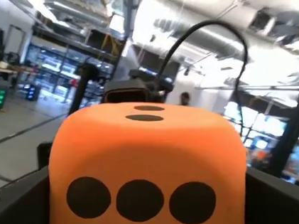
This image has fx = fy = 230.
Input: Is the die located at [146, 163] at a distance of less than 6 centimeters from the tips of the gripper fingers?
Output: yes
